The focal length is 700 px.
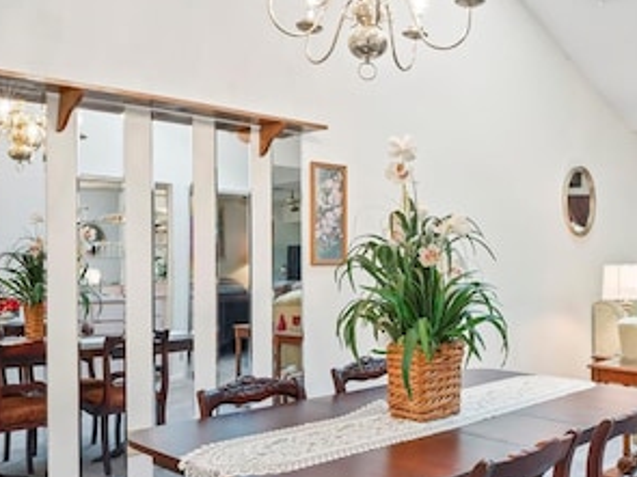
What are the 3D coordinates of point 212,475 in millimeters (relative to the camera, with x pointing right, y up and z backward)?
(-244, -565, -1681)

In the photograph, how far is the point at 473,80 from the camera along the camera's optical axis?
476 cm

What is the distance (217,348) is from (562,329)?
3.05m

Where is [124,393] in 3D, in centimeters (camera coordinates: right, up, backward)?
(-84, -69, -321)

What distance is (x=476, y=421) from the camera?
2.05 metres

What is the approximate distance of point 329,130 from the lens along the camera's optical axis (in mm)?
3899

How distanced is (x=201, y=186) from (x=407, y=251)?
1.60 meters

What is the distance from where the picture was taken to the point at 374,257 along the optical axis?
2.13 m

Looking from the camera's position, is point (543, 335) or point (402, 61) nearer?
point (402, 61)

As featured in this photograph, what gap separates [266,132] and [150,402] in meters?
1.42

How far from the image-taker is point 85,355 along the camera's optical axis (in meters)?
3.11

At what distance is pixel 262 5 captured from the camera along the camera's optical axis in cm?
370

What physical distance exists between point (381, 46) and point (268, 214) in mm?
1448

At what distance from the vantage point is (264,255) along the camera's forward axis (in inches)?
143

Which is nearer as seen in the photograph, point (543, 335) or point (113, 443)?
point (113, 443)

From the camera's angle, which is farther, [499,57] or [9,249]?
[499,57]

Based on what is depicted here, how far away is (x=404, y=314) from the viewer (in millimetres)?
2045

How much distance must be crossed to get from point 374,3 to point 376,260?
101 centimetres

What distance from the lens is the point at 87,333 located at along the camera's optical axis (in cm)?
313

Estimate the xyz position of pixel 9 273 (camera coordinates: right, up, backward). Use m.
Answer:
(-1.19, -0.14, -2.96)

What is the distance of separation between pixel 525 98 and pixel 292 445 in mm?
4001

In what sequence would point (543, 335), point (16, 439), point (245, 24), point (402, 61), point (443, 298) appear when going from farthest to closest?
point (543, 335) → point (402, 61) → point (245, 24) → point (16, 439) → point (443, 298)

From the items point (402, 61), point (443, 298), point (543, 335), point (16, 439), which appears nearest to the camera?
point (443, 298)
